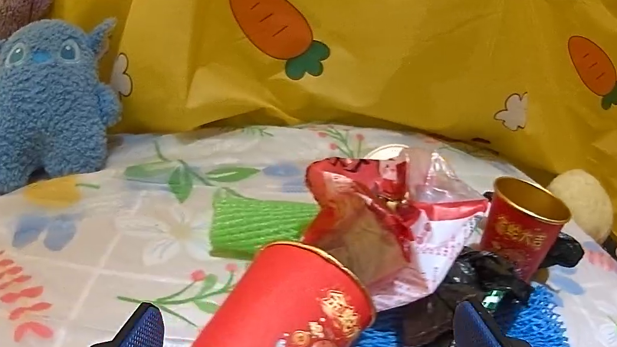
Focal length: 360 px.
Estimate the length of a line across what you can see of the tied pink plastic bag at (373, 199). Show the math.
Real span ≈ 10.4 cm
Endpoints: (329, 158), (448, 269)
Span in pixels = sqrt((448 - 329)^2 + (269 - 158)^2) = 163 px
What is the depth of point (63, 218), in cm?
27.3
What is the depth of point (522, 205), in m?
0.278
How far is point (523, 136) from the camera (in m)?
0.471
